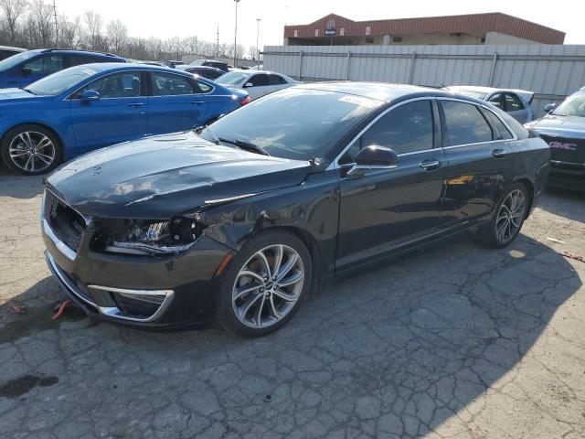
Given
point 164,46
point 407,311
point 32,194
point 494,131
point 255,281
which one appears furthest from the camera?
point 164,46

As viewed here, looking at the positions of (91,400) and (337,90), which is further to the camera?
(337,90)

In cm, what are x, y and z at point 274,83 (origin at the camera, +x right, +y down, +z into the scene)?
(-56, -424, 1414)

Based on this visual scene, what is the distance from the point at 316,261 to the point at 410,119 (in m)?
1.48

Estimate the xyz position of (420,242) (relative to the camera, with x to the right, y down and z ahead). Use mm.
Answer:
(1122, 204, 3955)

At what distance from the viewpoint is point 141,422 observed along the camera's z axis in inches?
88.9

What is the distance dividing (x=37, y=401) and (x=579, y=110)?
30.0ft

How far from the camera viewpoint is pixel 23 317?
3.08m

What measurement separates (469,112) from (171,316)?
3335mm

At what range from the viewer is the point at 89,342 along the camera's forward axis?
2869 millimetres

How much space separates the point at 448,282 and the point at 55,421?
10.5 ft

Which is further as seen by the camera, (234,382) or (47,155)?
(47,155)

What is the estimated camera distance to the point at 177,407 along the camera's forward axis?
7.81 feet

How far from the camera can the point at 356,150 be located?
330 cm

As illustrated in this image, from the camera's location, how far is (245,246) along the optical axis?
108 inches

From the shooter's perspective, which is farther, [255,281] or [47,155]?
[47,155]

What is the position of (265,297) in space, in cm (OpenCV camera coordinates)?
(-18, 52, 301)

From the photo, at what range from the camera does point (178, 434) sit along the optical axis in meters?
2.21

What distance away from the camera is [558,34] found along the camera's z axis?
40.1 m

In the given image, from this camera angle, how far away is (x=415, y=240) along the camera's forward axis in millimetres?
3887

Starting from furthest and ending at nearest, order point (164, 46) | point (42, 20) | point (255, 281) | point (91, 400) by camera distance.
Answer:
1. point (164, 46)
2. point (42, 20)
3. point (255, 281)
4. point (91, 400)

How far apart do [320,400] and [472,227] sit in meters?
2.68

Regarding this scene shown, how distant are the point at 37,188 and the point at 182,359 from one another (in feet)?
14.2
